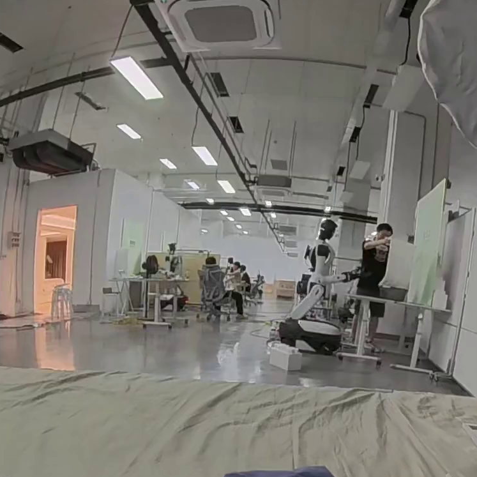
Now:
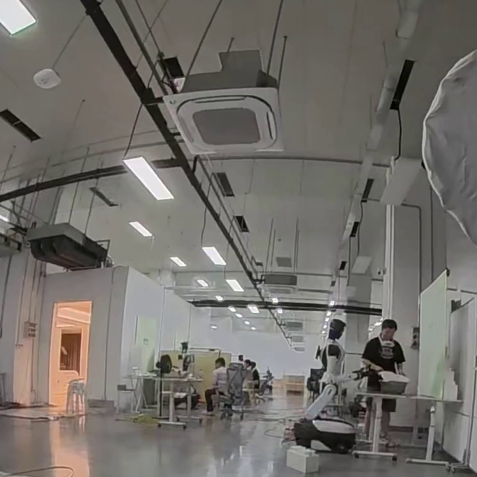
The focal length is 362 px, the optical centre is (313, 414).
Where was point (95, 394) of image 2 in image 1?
[80, 300]
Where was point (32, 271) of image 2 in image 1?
[15, 181]
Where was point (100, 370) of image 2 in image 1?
[85, 275]
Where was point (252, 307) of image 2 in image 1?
[244, 210]
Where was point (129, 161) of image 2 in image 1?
[117, 62]
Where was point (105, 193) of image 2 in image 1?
[91, 96]
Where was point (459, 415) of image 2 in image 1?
[447, 325]
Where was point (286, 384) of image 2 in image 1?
[277, 288]
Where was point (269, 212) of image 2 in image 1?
[266, 114]
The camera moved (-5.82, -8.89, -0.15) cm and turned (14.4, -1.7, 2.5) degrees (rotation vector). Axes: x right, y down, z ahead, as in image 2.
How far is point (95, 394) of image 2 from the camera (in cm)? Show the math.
Same point in image 1: (80, 300)
Lens distortion: too large to triangulate
Depth by eye ≈ 644.0 cm
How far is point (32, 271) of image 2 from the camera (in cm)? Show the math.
Same point in image 1: (15, 181)
Lens distortion: too large to triangulate
Depth by eye ≈ 572.1 cm
